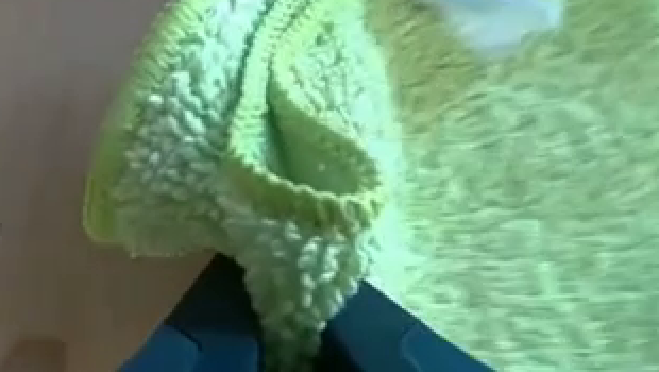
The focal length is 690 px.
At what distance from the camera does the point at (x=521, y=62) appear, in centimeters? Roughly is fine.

Looks like 15 cm.

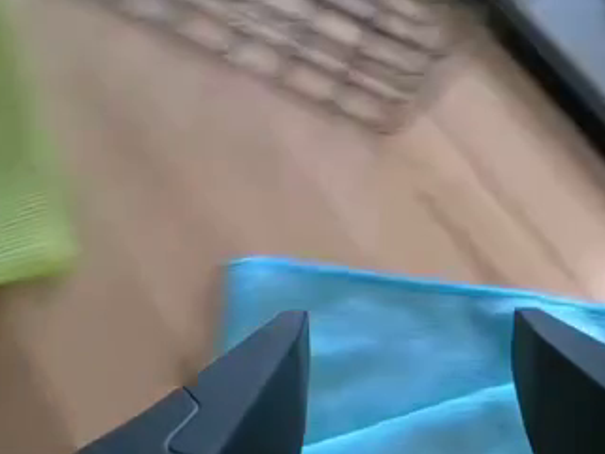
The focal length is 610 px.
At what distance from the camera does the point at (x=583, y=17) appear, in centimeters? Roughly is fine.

Looks like 230 cm.

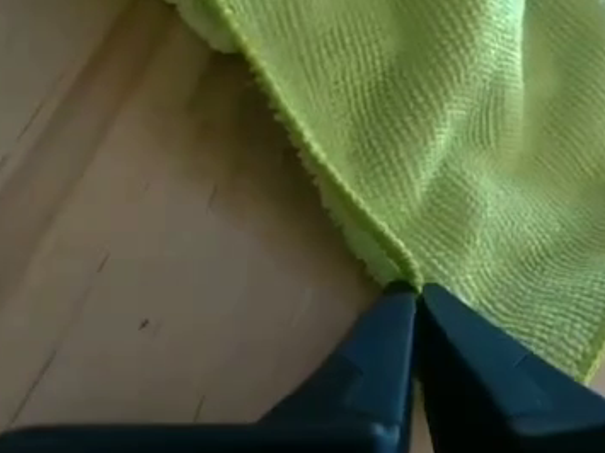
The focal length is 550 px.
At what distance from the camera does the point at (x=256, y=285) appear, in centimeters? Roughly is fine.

Looks like 9 cm.

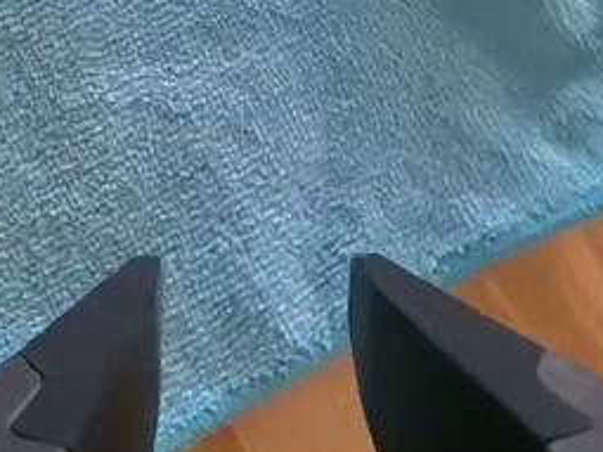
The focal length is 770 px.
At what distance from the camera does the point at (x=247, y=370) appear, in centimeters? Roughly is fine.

Looks like 16 cm.

